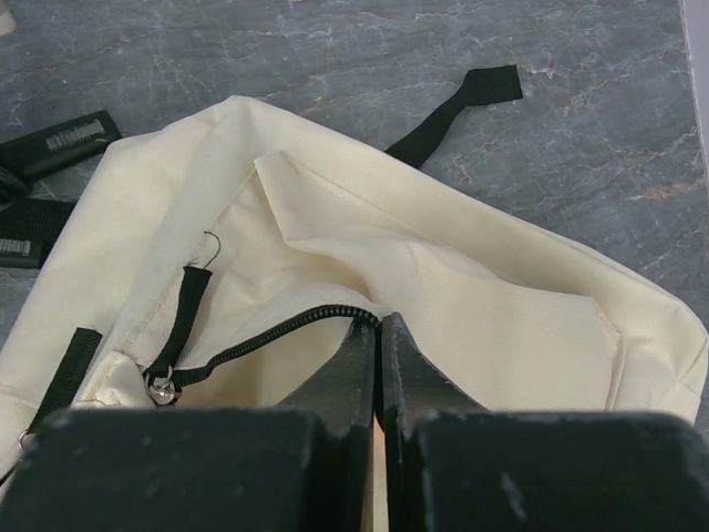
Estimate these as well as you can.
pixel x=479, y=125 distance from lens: 34 centimeters.
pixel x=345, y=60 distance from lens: 34 centimeters.
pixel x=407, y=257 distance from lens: 23 centimeters.
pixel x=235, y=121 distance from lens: 27 centimeters.
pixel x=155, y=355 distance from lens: 21 centimeters.
